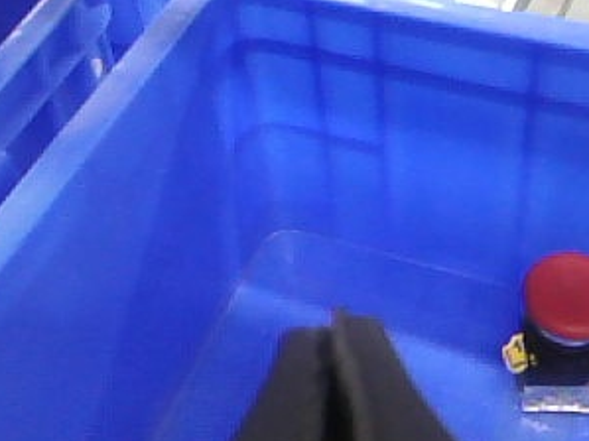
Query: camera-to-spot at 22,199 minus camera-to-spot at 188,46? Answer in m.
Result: About -0.054 metres
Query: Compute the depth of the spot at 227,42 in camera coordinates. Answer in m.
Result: About 0.387 metres
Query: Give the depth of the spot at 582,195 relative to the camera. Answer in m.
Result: About 0.383 metres
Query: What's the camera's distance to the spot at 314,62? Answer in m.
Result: About 0.389 metres
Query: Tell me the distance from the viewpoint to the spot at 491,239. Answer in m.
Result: About 0.427 metres
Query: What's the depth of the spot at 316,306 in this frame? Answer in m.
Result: About 0.455 metres
